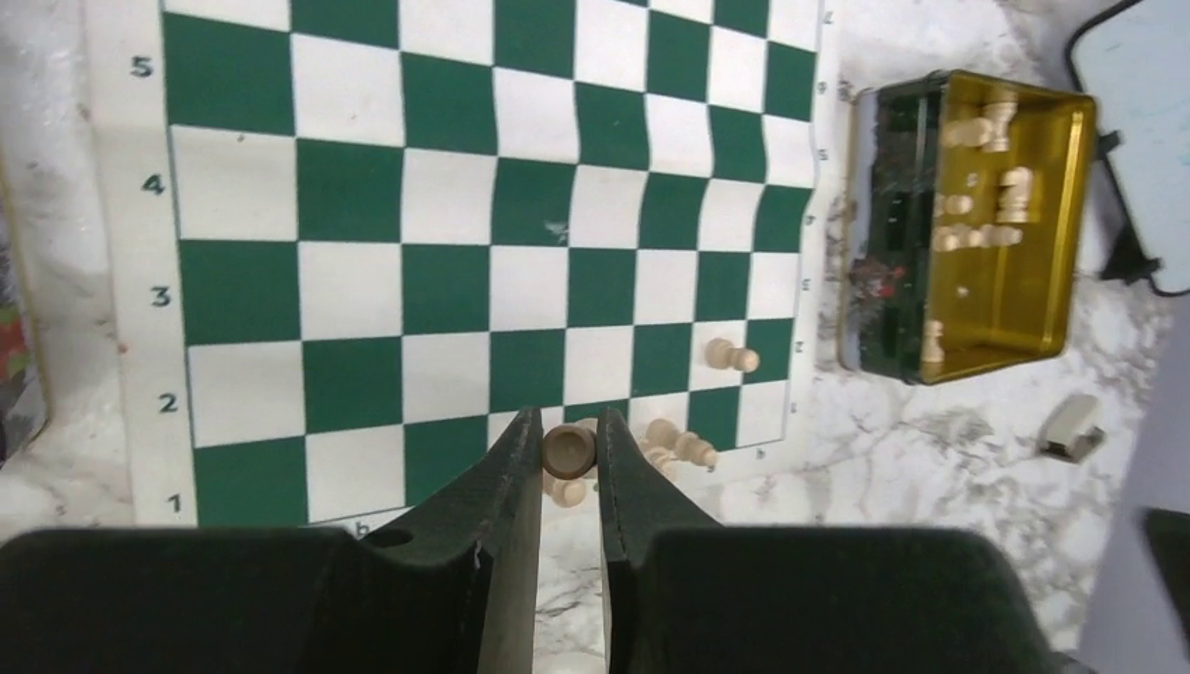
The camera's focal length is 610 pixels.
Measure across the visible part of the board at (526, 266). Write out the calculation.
Actual span ≈ 32.3 cm
Opposite edges: (112, 266), (813, 266)
Span in the image = 813 - 112 = 701 px
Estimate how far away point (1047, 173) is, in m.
0.41
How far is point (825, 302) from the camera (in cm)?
36.8
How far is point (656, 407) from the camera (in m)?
0.32
